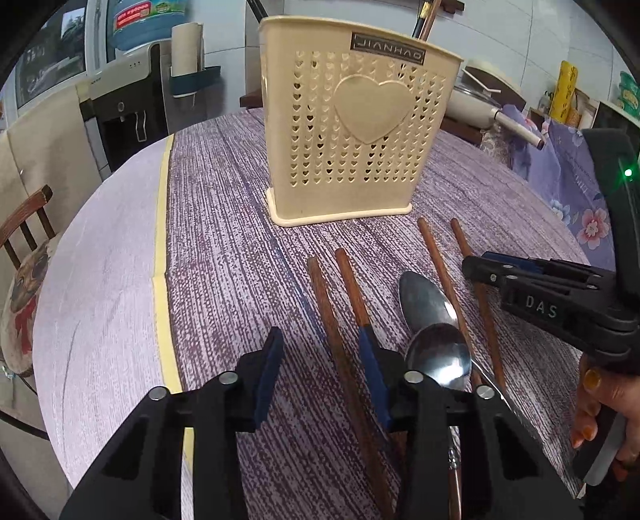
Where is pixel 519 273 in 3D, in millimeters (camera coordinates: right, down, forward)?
(108, 3, 101)

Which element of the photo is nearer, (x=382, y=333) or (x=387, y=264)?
(x=382, y=333)

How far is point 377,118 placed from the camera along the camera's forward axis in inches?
5.43

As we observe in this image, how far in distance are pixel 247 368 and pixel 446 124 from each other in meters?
0.81

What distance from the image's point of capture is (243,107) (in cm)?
69.1

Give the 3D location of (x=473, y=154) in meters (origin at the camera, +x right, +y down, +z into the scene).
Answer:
(0.313, -0.234, 0.392)

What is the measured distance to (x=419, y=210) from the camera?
0.742 feet

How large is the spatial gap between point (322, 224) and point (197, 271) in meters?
0.10

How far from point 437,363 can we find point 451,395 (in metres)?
0.04

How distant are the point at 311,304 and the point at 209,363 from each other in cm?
7.1

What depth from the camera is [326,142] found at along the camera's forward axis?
0.482ft

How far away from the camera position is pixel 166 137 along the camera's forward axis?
0.34 meters

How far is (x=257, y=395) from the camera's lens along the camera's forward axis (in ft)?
0.22

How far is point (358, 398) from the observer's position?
0.371 ft

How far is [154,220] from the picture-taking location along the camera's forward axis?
19.1 centimetres

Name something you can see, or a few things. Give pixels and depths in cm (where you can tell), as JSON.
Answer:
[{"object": "cream perforated utensil holder", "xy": [351, 131], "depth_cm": 14.3}, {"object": "wooden chair", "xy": [24, 224]}, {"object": "round table", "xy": [224, 224], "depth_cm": 19.1}]

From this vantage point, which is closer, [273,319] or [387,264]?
[273,319]

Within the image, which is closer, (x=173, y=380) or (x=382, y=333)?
(x=173, y=380)
